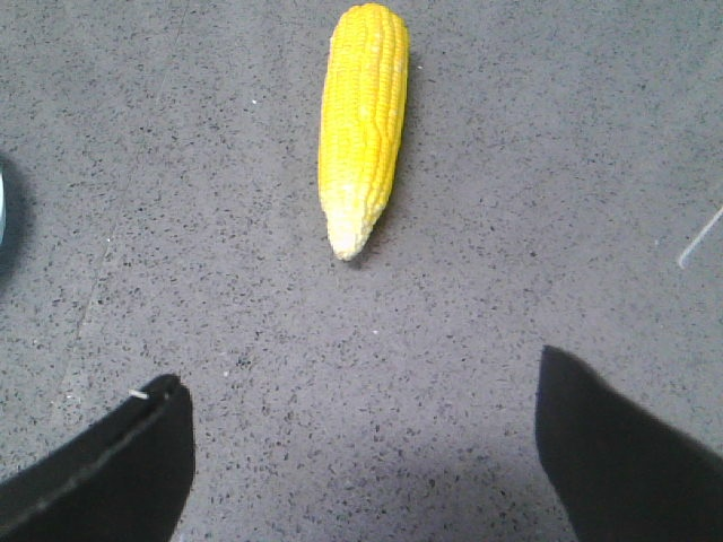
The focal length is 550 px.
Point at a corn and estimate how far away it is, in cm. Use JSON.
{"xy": [365, 87], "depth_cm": 32.2}
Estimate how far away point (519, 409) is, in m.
0.27
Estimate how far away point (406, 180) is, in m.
0.34
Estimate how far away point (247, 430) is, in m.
0.26
